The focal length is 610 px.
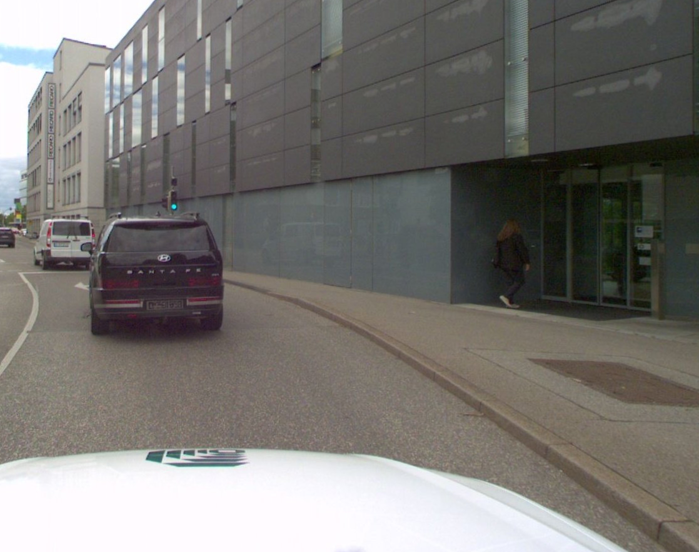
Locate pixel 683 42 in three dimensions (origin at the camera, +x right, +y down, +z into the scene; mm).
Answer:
(4282, -3147, 9362)

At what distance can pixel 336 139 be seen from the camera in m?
16.0

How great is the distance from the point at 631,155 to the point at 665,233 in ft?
5.06

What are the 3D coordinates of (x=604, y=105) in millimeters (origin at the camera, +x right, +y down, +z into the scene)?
(3665, -2596, 10321)

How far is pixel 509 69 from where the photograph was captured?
38.5 ft

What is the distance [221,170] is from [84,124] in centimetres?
2931

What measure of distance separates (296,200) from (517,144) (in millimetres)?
7721

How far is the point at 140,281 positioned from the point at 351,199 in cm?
909

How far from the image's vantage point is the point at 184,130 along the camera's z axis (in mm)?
25459

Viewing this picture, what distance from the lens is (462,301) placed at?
1339 centimetres

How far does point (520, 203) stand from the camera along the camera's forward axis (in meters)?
14.2

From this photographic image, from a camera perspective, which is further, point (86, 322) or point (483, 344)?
point (86, 322)

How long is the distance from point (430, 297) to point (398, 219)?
6.24 feet

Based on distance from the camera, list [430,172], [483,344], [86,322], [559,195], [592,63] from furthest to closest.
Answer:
[559,195], [430,172], [592,63], [86,322], [483,344]

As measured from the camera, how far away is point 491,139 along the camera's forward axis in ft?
39.3

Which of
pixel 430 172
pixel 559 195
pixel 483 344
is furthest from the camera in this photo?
pixel 559 195

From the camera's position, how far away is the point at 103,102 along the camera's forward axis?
1730 inches

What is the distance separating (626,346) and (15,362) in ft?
24.4

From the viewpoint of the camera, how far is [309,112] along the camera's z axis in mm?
16998

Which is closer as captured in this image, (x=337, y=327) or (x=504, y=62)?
(x=337, y=327)

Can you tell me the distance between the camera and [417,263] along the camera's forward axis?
1399 centimetres

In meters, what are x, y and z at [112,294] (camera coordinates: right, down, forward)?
(-2.98, 0.26, 7.22)

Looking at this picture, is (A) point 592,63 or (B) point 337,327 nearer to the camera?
(B) point 337,327
